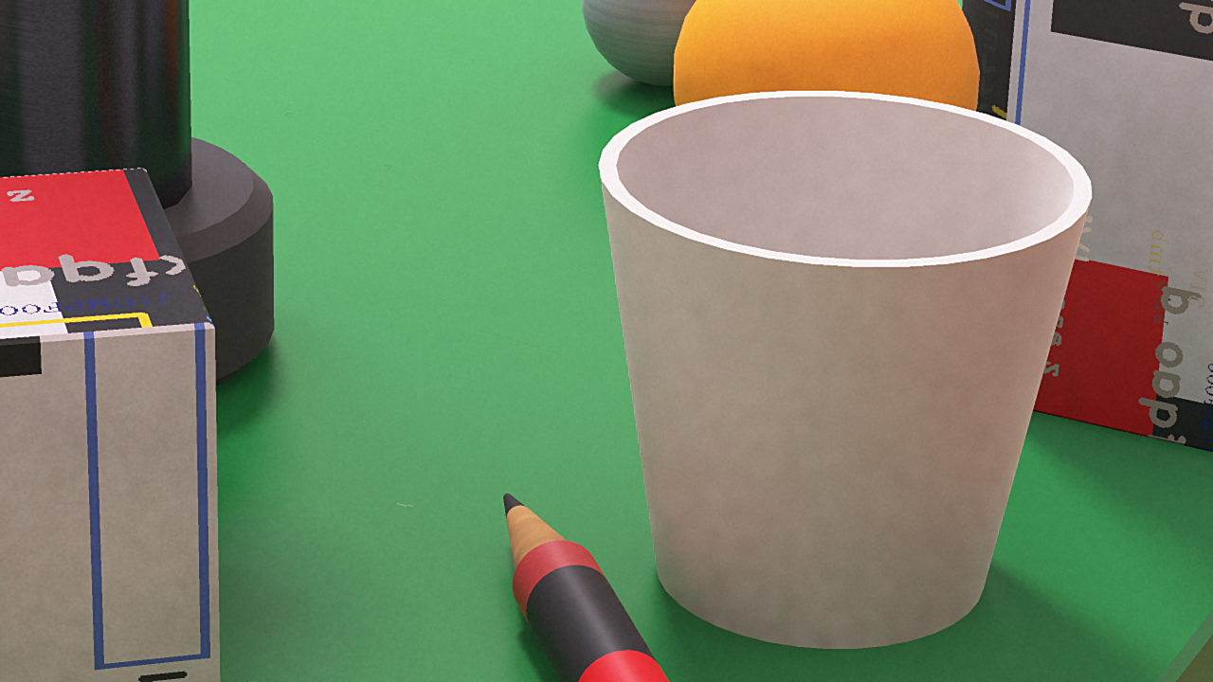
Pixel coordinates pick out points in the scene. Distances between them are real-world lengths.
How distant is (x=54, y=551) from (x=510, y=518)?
3.95 inches

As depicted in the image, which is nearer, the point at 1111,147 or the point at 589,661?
the point at 589,661

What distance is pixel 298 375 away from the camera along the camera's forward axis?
0.70 meters

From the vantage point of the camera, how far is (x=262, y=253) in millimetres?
699

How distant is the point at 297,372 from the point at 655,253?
0.15 metres

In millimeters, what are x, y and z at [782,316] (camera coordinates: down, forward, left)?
(-4, 571, -29)

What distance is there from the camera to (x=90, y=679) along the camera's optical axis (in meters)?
0.57

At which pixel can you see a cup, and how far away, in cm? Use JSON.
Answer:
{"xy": [828, 372], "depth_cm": 57.5}

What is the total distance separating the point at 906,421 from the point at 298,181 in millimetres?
260

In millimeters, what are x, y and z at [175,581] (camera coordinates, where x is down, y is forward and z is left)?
(39, 565, 70)

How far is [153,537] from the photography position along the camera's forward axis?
56.1 centimetres

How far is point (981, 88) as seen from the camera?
83.8cm

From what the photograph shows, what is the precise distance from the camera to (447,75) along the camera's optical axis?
34.51 inches

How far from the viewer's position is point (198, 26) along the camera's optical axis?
90.6cm

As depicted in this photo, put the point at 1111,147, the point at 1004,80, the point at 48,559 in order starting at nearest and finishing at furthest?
the point at 48,559
the point at 1111,147
the point at 1004,80

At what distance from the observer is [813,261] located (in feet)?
1.85

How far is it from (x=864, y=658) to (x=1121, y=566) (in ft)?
0.20

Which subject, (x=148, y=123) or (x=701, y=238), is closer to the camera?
(x=701, y=238)
